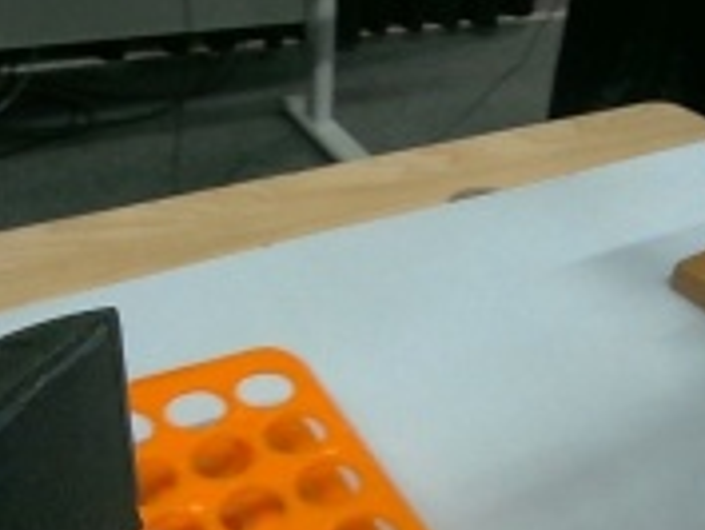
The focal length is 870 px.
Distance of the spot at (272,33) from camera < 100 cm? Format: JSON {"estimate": false}
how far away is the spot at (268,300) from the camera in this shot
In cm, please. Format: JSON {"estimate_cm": 39.8}
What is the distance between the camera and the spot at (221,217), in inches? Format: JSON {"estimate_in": 19.5}
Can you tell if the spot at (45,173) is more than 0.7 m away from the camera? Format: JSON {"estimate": true}
